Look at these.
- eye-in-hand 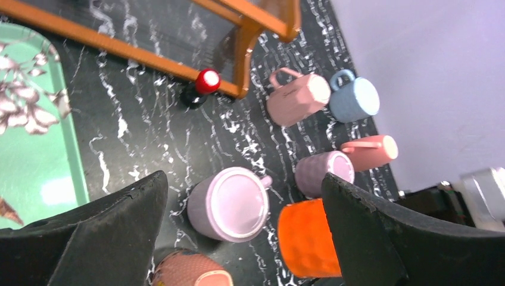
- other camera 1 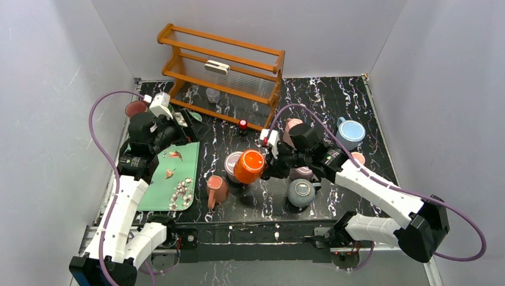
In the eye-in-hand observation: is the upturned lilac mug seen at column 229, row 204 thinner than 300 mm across yes
